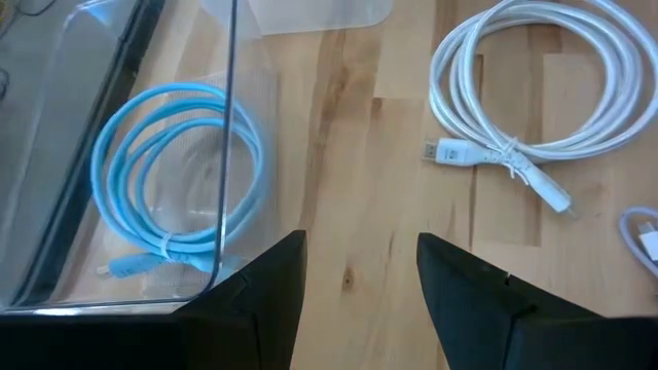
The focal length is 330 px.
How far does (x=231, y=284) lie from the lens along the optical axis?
0.231 ft

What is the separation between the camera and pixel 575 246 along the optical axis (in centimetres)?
21.8

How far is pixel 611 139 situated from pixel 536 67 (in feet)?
0.262

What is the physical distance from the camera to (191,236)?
0.807ft

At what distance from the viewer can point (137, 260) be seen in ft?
0.958

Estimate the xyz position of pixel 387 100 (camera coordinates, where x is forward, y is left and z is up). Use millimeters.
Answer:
(285, -47, 76)

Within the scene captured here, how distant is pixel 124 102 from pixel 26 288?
20.4 cm

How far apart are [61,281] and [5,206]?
109 mm

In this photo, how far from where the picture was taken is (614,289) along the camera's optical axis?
0.675 feet

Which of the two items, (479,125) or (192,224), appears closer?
(479,125)

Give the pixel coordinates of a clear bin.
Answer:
(124, 163)

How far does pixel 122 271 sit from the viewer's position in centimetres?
29.6

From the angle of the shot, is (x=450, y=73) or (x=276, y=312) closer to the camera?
(x=276, y=312)

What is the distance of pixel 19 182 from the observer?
1.147 ft

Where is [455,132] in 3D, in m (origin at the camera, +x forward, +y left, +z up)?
(0.255, -0.095, 0.043)

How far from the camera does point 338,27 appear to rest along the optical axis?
1.053ft

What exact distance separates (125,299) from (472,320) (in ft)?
1.026

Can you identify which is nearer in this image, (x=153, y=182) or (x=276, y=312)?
(x=276, y=312)
